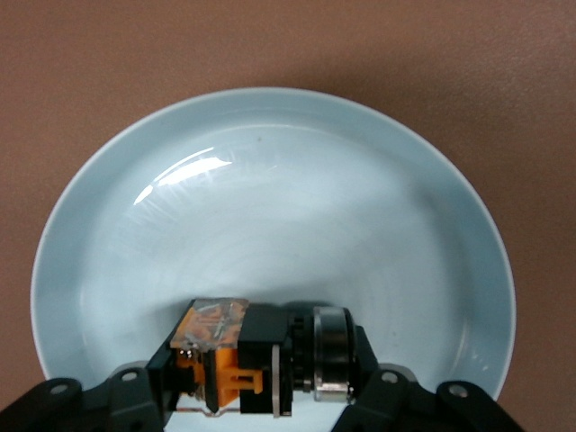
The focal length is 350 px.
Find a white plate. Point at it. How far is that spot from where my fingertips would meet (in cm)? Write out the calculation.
Where the fingertips would meet: at (269, 351), depth ≈ 16.4 cm
White plate: at (279, 195), depth ≈ 13.3 cm
Ahead = object depth − fingertip depth = 13.3 − 16.4 = -3.1 cm
Right of the fingertips ≈ 0.6 cm
Down from the fingertips ≈ -7.1 cm
Total distance = √(ahead² + right² + down²) = √((-3.1)² + 0.6² + (-7.1)²) = 7.8 cm
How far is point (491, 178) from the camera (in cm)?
13.6
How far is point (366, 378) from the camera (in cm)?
11.7
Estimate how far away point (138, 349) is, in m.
0.152
